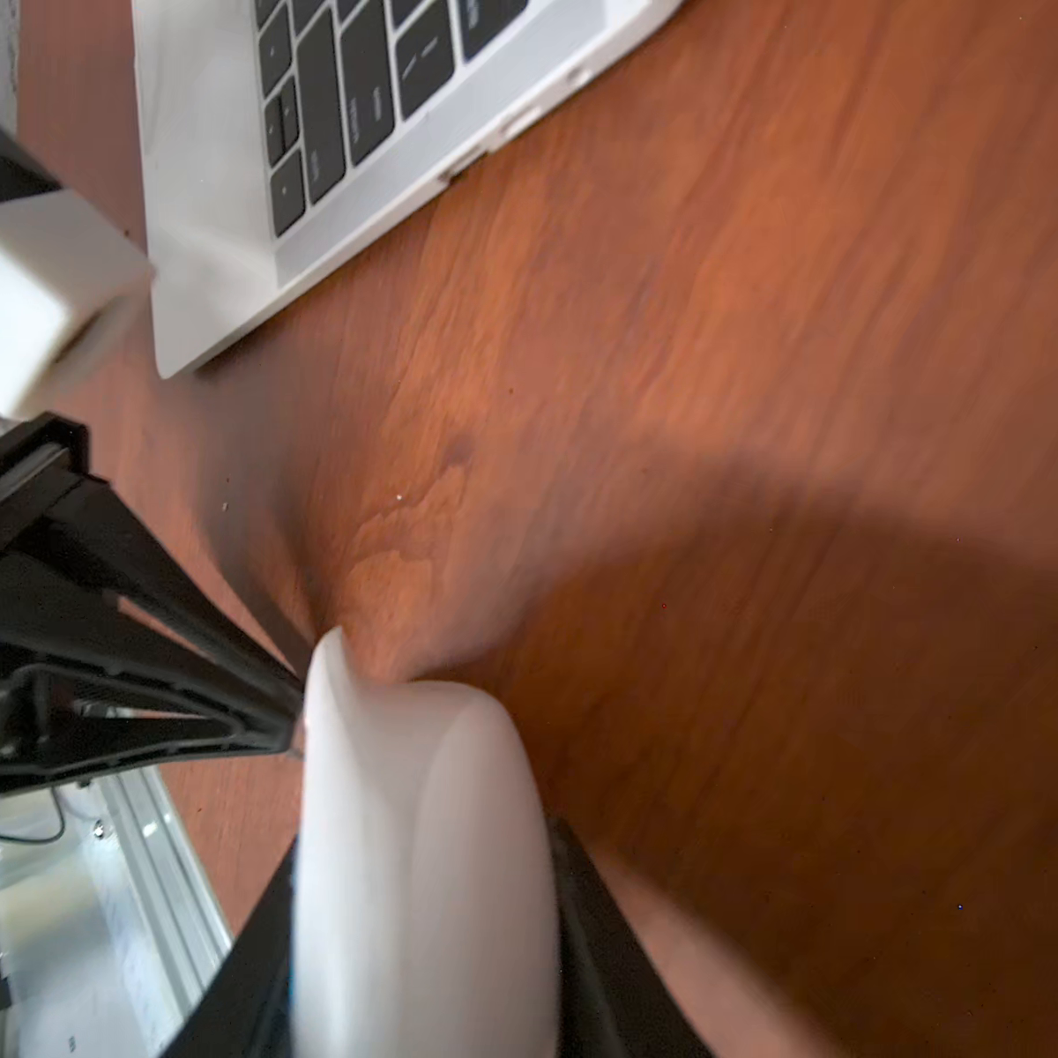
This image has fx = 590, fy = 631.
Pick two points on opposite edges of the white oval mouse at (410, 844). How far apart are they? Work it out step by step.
Physical size ≈ 2.9 cm
Edges: (298, 843), (548, 846)
Size in the image = sqrt((548 - 298)^2 + (846 - 843)^2) = 250 px
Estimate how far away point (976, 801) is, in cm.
7.2
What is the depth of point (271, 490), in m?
0.195
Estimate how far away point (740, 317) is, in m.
0.089
